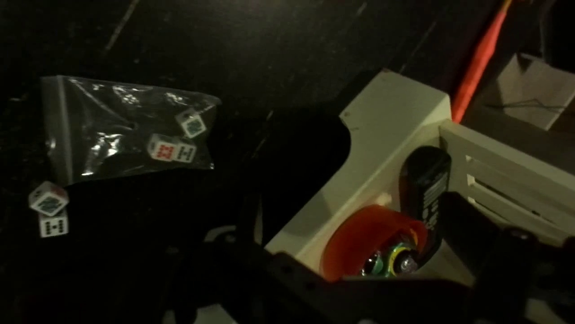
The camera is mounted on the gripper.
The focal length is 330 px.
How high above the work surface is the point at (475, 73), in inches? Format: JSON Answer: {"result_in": 0.9}
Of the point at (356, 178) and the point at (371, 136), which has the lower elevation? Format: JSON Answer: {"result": "point at (371, 136)"}
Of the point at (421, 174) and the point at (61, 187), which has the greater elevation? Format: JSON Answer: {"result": "point at (421, 174)"}
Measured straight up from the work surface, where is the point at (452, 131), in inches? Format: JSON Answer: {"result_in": 4.1}
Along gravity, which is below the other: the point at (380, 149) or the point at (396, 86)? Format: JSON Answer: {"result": "point at (396, 86)"}
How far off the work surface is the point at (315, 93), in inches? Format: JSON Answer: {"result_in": 0.0}
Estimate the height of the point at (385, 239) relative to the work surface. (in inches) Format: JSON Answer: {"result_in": 5.2}
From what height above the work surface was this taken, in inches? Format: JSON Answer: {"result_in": 9.7}
